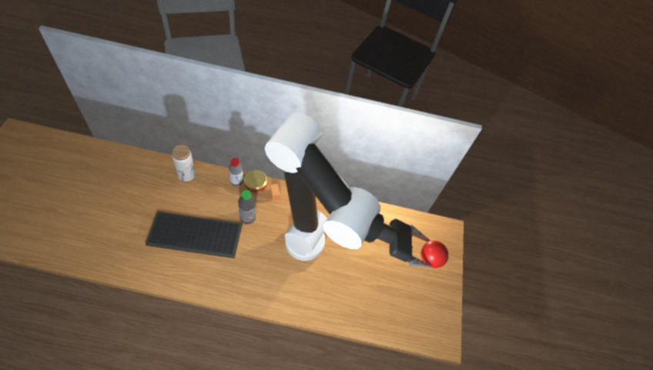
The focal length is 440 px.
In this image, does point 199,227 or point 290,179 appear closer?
point 290,179

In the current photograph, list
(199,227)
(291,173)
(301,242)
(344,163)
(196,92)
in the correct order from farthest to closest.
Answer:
(344,163) → (196,92) → (199,227) → (301,242) → (291,173)

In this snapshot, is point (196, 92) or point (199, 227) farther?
point (196, 92)

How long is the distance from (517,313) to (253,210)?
175.9cm

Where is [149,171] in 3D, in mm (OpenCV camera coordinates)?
(-661, -50, 1661)

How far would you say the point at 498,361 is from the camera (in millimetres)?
2347

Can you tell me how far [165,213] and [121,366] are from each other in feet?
3.383

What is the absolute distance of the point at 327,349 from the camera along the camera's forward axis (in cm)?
227.5

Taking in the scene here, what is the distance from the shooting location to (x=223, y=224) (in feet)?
5.130

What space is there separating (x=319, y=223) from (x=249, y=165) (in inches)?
37.68

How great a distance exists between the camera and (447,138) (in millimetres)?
1867

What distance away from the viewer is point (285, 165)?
3.768 feet

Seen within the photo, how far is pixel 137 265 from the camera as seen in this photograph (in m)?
1.466

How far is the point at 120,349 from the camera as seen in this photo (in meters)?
2.157

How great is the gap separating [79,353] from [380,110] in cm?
181.2

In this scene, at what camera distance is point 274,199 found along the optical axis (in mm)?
1653

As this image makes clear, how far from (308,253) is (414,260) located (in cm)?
45.6

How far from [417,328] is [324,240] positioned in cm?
42.5

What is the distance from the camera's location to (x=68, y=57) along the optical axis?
6.203 ft

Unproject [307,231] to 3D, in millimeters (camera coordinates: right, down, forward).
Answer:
(-61, 150, 1431)

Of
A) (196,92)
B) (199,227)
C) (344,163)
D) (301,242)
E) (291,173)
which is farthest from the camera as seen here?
(344,163)

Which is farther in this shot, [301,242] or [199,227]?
[199,227]

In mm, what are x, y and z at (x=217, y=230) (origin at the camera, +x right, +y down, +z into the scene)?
(-380, 157, 1550)
